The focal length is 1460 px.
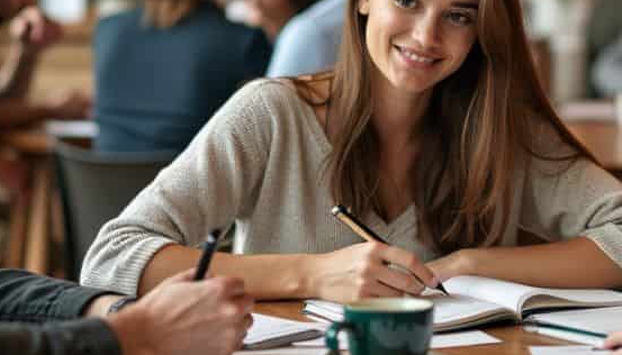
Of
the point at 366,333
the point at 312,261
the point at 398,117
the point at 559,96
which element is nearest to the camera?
the point at 366,333

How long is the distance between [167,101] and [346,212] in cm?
171

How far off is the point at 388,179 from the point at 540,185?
0.22 metres

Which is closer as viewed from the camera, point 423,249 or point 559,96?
point 423,249

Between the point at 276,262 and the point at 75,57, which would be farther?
the point at 75,57

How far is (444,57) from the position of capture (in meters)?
2.02

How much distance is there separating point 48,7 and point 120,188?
150 inches

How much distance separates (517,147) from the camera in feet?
6.80

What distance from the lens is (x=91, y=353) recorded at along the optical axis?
132 centimetres

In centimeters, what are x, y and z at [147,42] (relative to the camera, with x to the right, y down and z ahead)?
(-39, -32, 348)

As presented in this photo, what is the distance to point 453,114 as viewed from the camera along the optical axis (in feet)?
6.95

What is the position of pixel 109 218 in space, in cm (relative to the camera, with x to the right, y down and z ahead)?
(-42, 8, 306)

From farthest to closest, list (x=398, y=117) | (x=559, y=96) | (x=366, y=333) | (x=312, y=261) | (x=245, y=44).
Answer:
(x=559, y=96)
(x=245, y=44)
(x=398, y=117)
(x=312, y=261)
(x=366, y=333)

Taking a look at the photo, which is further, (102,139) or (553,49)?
(553,49)

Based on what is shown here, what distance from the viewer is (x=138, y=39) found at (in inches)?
138

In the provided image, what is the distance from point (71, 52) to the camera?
616cm

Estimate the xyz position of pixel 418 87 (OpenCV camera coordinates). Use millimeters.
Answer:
(151, -126, 2026)

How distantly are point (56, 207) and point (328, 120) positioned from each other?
261 centimetres

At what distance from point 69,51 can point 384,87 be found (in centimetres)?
423

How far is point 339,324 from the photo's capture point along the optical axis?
1.38m

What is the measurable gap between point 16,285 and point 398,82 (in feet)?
2.12

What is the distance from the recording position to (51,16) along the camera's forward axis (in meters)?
6.53

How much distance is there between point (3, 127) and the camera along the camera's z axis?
434cm
